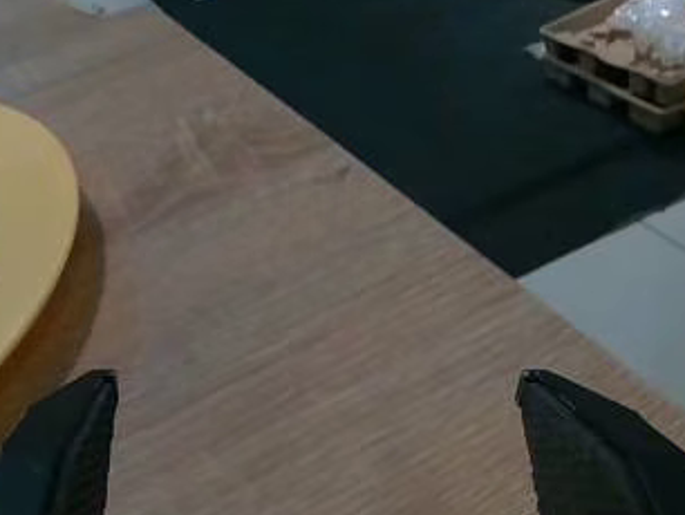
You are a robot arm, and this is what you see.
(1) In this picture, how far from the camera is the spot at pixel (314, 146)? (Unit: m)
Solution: 0.262 m.
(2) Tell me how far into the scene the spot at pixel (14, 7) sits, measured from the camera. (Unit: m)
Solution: 0.394 m.
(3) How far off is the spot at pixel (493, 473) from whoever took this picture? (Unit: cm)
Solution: 16.2 cm.
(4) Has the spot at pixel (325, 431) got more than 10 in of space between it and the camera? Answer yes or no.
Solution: No.
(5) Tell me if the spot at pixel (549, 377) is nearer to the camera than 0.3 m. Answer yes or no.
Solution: Yes.
